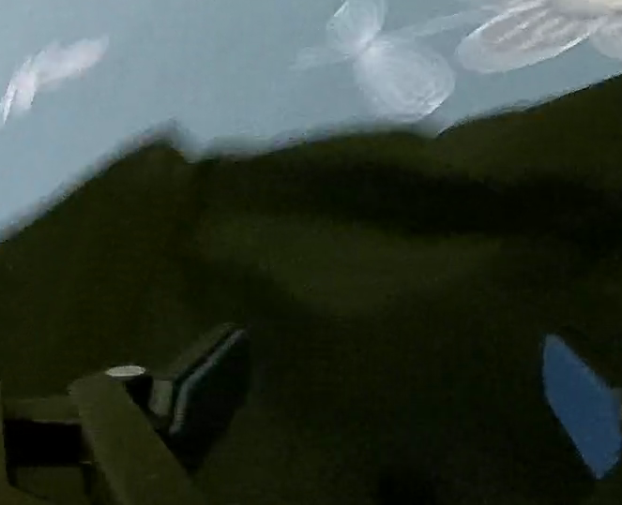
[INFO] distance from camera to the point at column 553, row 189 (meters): 0.198
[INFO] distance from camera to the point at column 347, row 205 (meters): 0.236
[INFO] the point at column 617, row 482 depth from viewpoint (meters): 0.065
